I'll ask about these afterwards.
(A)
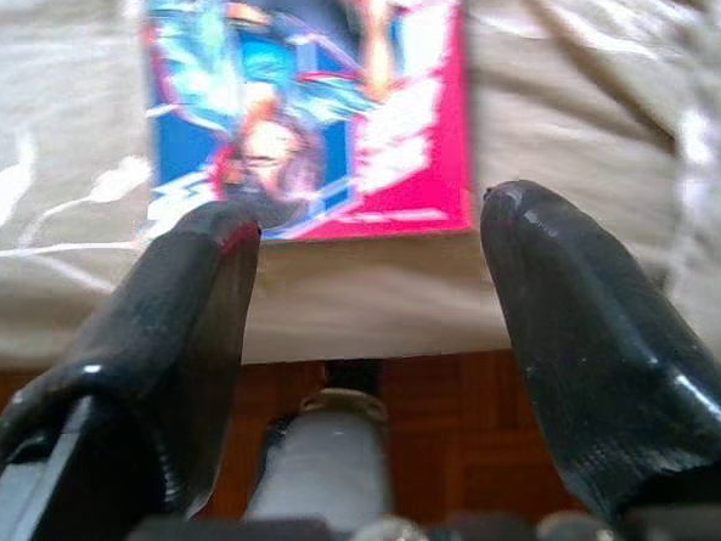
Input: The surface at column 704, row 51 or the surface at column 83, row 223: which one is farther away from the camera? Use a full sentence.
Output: Given the surface at column 704, row 51 and the surface at column 83, row 223, the farther one from the lens is the surface at column 83, row 223.
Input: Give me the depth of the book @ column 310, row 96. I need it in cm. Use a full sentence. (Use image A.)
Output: In camera coordinates, the book @ column 310, row 96 has a depth of 21.9 centimeters.
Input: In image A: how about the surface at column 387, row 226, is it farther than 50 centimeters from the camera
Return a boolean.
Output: false
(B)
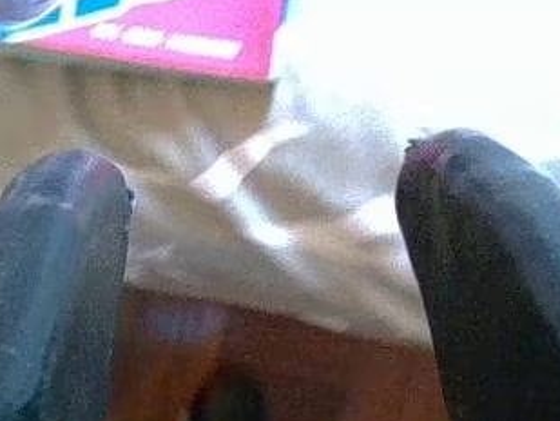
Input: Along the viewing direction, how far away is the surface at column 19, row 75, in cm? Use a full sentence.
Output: Relative to the camera, the surface at column 19, row 75 sits at a depth of 28.4 centimeters.
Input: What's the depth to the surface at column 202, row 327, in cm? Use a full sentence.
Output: The surface at column 202, row 327 lies at roughly 71.1 centimeters from the camera.
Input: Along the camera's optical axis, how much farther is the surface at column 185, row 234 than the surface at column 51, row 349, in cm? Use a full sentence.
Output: The distance from the camera to the surface at column 185, row 234 minus the distance to the surface at column 51, row 349 comes out to 26.1 centimeters.
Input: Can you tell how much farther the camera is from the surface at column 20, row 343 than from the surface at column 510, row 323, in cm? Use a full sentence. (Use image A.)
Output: With the surface at column 510, row 323 set to zero depth, the surface at column 20, row 343 sits at 17.7 centimeters.
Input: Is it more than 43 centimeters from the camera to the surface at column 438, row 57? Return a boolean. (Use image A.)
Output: false
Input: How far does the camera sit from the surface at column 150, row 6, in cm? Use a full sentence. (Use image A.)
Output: The z-distance from the camera to the surface at column 150, row 6 is 22.7 centimeters.
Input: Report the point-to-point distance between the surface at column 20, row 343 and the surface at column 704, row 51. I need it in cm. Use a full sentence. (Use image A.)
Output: The surface at column 20, row 343 and the surface at column 704, row 51 sit about 36.1 centimeters from each other.
